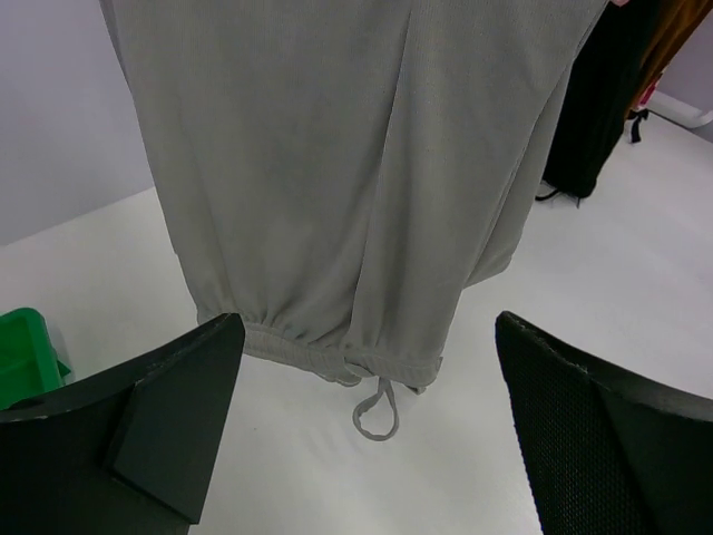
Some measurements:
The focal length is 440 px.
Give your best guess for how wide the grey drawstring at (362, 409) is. Roughly 4.0 centimeters
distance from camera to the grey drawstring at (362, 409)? Roughly 42.9 centimeters
